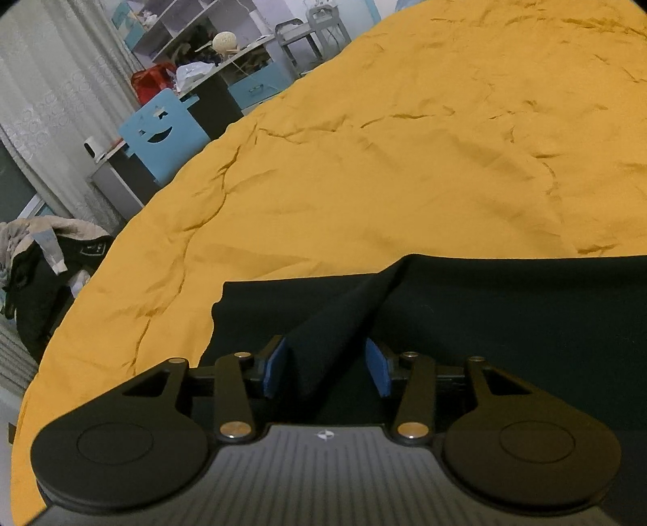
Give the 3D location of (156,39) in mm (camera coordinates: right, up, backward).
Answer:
(-1199, 1649, -1456)

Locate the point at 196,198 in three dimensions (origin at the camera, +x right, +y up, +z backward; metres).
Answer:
(-0.173, 0.095, -0.384)

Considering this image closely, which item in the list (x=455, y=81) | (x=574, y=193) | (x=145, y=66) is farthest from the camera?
(x=145, y=66)

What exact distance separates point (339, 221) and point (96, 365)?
0.287 m

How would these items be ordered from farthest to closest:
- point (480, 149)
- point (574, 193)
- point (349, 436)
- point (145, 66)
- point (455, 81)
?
point (145, 66)
point (455, 81)
point (480, 149)
point (574, 193)
point (349, 436)

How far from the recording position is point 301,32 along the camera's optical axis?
1.131m

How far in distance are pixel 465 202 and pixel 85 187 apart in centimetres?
221.9

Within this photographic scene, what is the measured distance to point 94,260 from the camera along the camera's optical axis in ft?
4.032

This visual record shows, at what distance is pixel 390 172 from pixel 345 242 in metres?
0.091

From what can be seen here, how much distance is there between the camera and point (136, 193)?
4.920ft

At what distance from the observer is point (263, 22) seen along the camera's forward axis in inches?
47.59

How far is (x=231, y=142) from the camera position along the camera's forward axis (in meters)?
0.447

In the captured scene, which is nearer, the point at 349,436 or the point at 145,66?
the point at 349,436

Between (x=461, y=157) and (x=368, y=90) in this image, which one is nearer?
(x=461, y=157)

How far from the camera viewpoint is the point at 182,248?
0.333m

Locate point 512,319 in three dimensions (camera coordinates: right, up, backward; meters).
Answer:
(0.098, -0.026, -0.133)

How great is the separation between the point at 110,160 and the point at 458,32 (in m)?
1.764

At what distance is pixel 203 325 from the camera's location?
24.6cm

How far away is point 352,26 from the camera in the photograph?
124.3cm

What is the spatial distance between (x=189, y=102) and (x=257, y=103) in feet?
1.408

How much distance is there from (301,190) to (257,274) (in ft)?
0.350

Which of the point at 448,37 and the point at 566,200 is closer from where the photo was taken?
the point at 566,200

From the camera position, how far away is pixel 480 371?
3.26 inches
